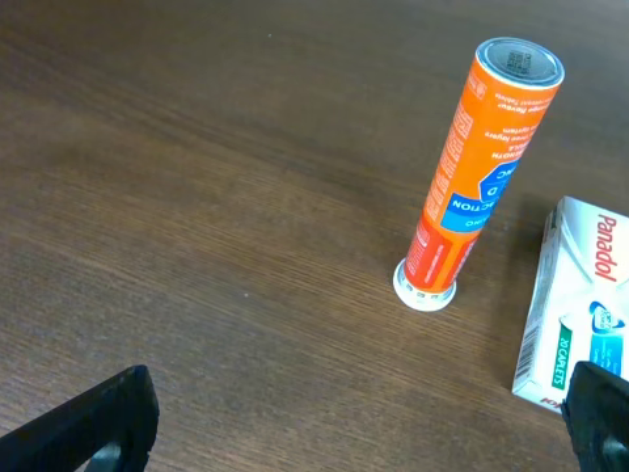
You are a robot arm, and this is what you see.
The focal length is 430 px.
Prompt: Robot, is the orange cylindrical tube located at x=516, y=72 under 4 cm from your finger tips? (yes/no)
Response: No

Prompt: Robot, is the white Panadol box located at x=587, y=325 under 7.7 cm from your finger tips? (yes/no)
Response: No

